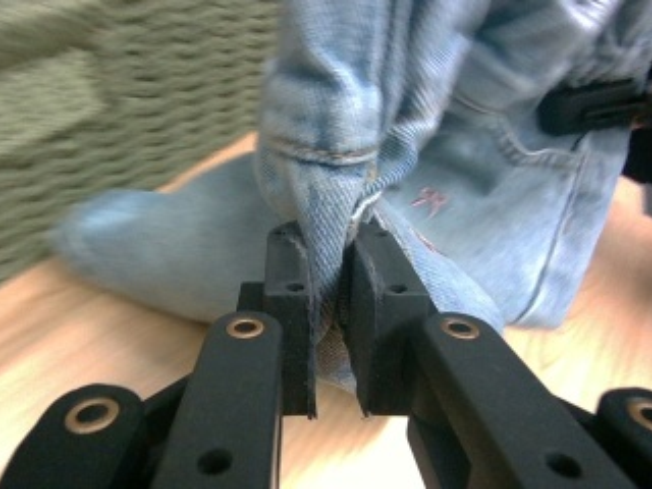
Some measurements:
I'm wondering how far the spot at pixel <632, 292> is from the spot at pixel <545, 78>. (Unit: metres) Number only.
0.20

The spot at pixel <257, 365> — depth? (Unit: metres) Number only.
0.06

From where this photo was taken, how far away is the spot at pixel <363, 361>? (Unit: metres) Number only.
0.09

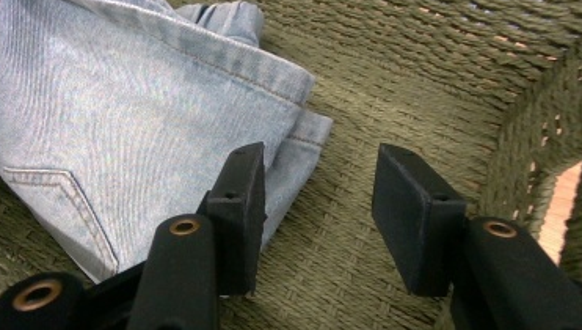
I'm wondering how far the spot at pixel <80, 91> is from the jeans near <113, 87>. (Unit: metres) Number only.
0.02

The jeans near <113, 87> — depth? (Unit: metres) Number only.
0.19

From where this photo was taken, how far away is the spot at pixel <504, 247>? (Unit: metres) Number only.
0.06

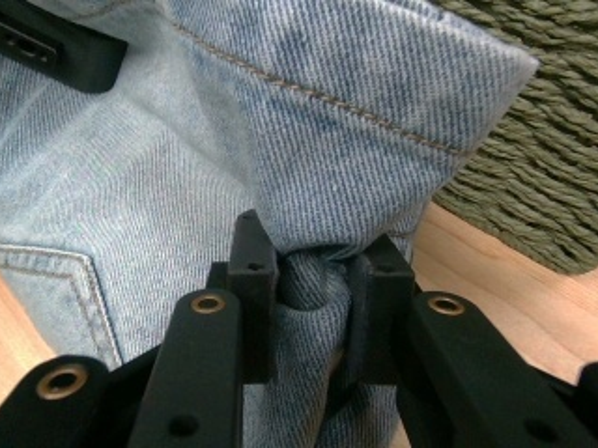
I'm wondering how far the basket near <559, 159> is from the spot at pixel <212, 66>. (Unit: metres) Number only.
0.13

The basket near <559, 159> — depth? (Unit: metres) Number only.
0.15

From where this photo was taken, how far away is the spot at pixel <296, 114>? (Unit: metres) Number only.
0.07

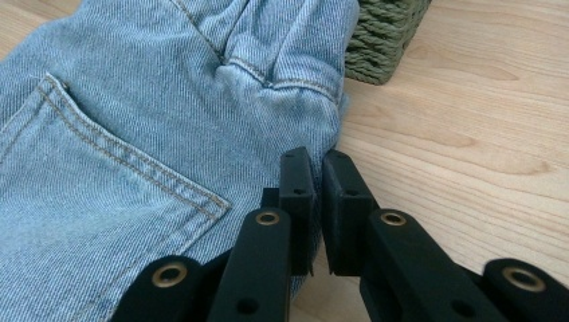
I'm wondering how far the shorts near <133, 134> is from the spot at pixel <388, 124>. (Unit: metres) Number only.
0.14

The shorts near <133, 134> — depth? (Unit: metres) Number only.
0.16

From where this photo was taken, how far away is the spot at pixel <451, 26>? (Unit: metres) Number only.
0.20

